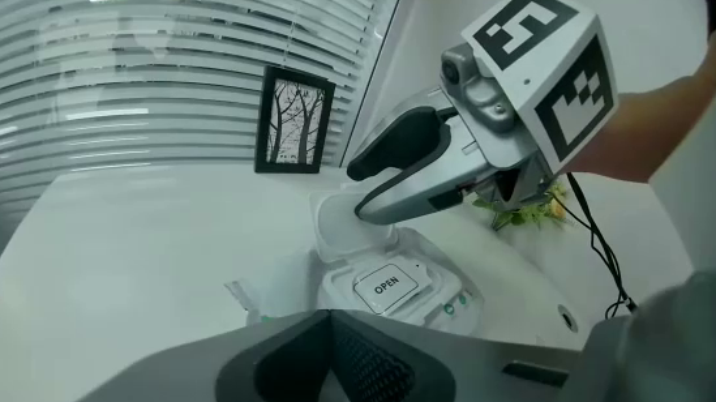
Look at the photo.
gripper opening for the label @ (384,287)	0.028m
distance camera to the label @ (384,287)	0.138m
